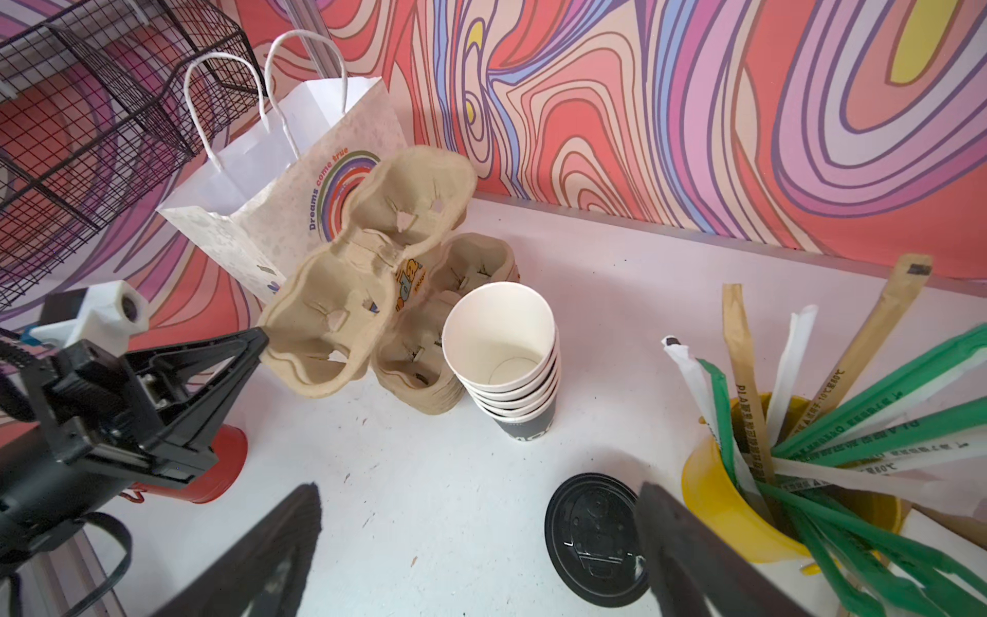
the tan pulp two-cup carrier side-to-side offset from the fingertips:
left 3.3 inches
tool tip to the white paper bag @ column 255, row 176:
16.5 inches
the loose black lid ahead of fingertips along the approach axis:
5.0 inches
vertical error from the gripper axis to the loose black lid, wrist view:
down 8.7 inches
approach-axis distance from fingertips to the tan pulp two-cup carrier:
7.1 inches
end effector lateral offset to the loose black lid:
right 4.0 inches
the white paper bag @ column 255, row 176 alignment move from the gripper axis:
left 9.7 inches; up 1.5 inches
